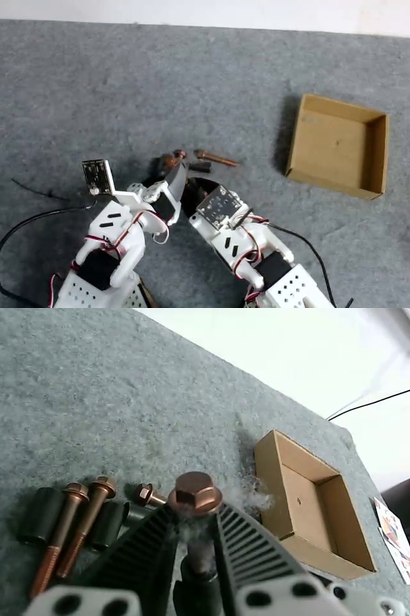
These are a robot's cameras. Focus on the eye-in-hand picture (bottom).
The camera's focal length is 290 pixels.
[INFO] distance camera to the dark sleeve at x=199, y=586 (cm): 12.0
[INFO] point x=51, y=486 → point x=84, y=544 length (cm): 4.6
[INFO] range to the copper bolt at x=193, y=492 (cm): 10.3
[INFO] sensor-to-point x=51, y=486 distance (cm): 19.9
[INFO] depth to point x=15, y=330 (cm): 25.3
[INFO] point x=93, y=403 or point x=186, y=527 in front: point x=186, y=527
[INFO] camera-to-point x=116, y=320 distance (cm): 36.0
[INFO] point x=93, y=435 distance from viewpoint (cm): 24.3
